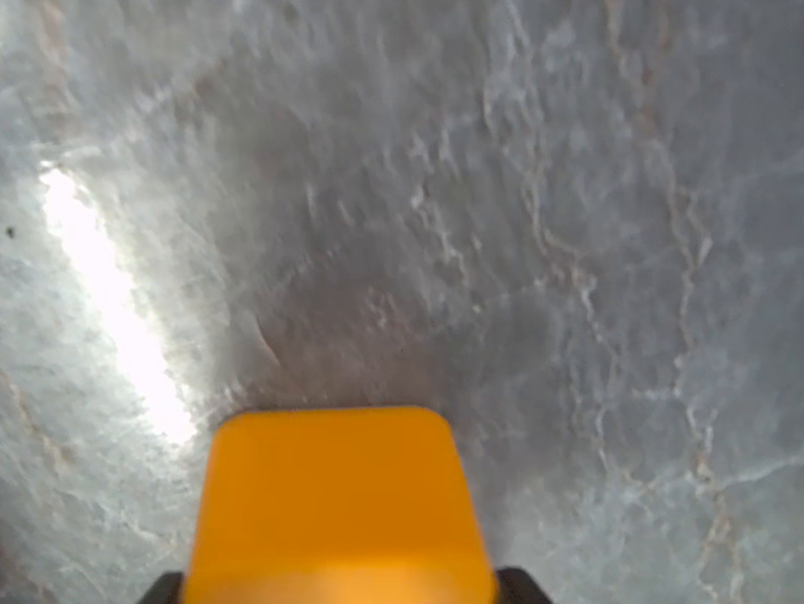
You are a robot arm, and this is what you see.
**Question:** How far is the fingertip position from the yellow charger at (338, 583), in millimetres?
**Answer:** 22 mm

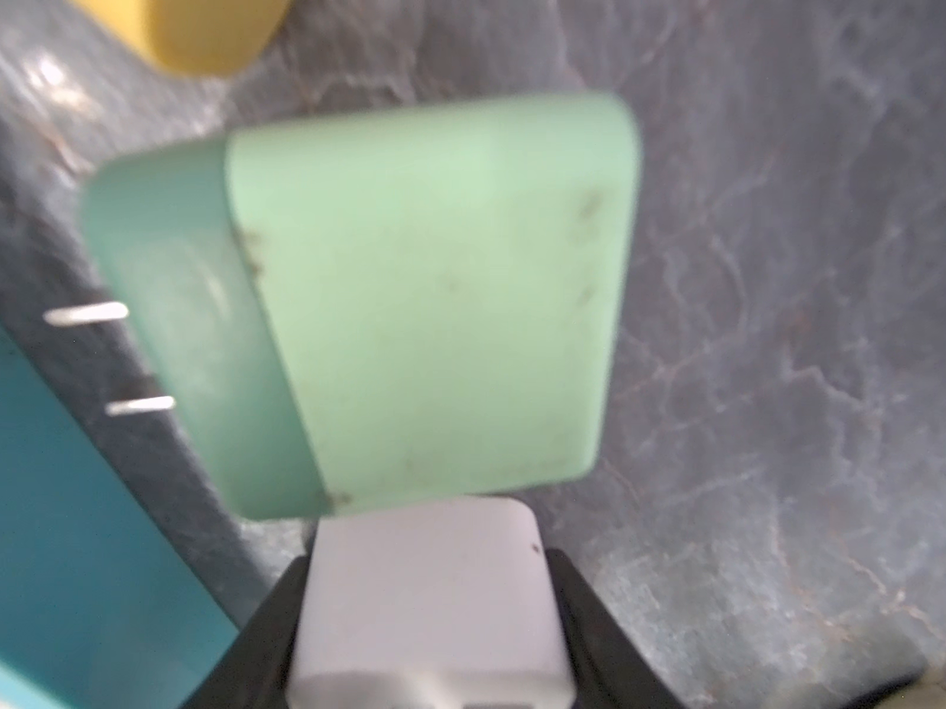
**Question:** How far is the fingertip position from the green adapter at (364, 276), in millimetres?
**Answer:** 84 mm

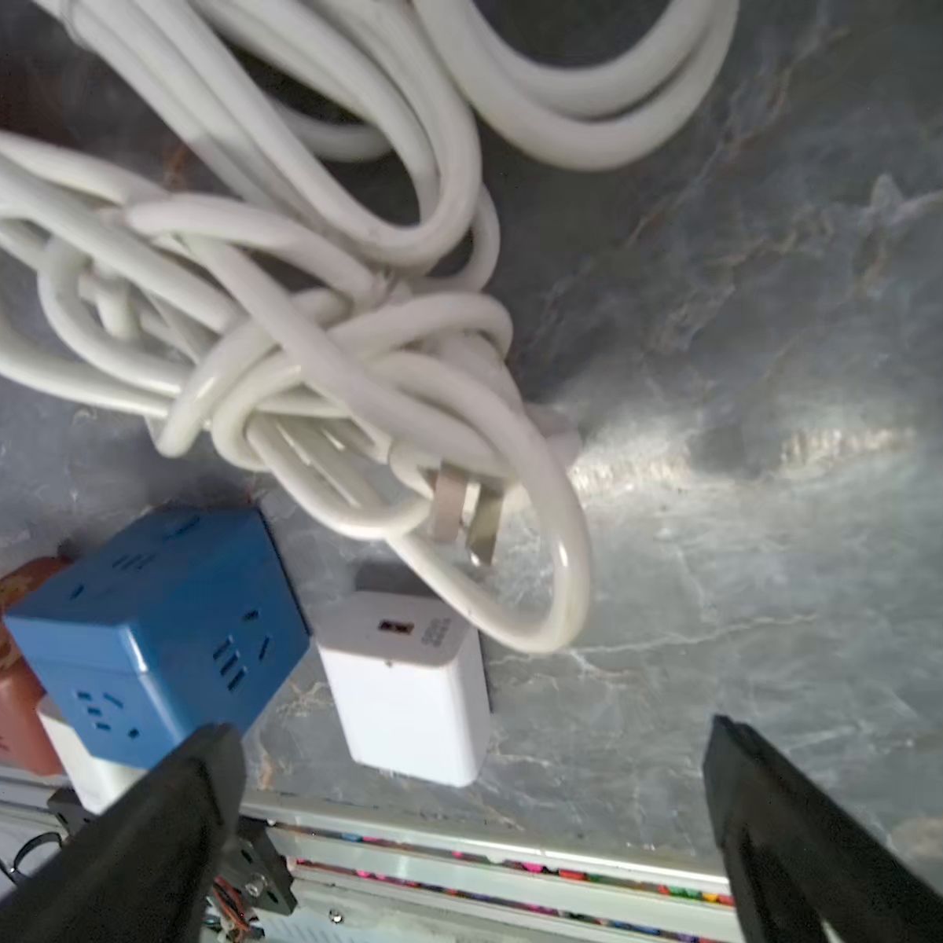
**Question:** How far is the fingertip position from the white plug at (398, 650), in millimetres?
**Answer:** 73 mm

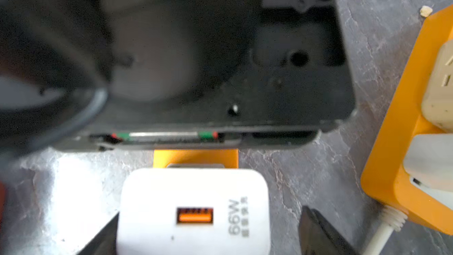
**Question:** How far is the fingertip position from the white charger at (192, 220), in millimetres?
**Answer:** 22 mm

